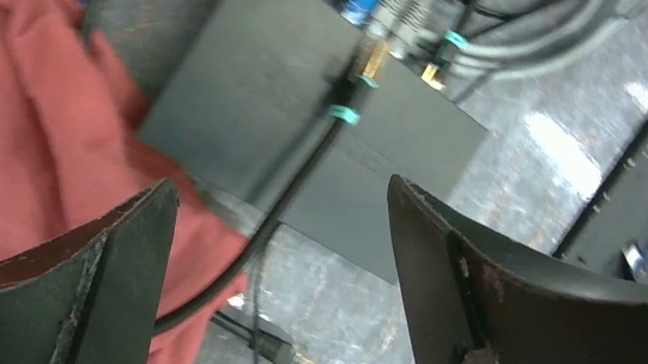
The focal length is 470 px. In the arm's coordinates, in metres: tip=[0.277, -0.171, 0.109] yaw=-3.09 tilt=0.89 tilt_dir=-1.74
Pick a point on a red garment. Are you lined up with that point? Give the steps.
Red garment: pixel (19, 147)
Going straight down, the gripper lands at: (241, 168)
Offset right in the image ≈ -0.093 m
Offset up in the image ≈ 0.011 m
Image right, in the arm's axes = (cos(yaw), sin(yaw)) = (cos(-3.09), sin(-3.09)) = (-0.999, -0.052)
Image up, in the arm's axes = (-sin(yaw), cos(yaw)) = (0.052, -0.999)
Move = offset right * image right + offset up * image up = -0.093 * (-0.999, -0.052) + 0.011 * (0.052, -0.999) = (0.093, -0.006) m
New position = tip + move = (0.277, -0.171) + (0.093, -0.006) = (0.370, -0.177) m
Distance to move = sqrt(0.093^2 + (-0.006)^2) = 0.093 m
Lined up (within 0.02 m)? 0.093 >= 0.02, so no
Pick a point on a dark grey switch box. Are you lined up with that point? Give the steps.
Dark grey switch box: pixel (237, 116)
Going straight down, the gripper lands at: (241, 168)
Offset right in the image ≈ -0.002 m
Offset up in the image ≈ 0.024 m
Image right, in the arm's axes = (cos(yaw), sin(yaw)) = (cos(-3.09), sin(-3.09)) = (-0.999, -0.052)
Image up, in the arm's axes = (-sin(yaw), cos(yaw)) = (0.052, -0.999)
Move = offset right * image right + offset up * image up = -0.002 * (-0.999, -0.052) + 0.024 * (0.052, -0.999) = (0.003, -0.024) m
New position = tip + move = (0.277, -0.171) + (0.003, -0.024) = (0.280, -0.195) m
Distance to move = sqrt(0.003^2 + (-0.024)^2) = 0.024 m
Lined up (within 0.02 m)? 0.024 >= 0.02, so no
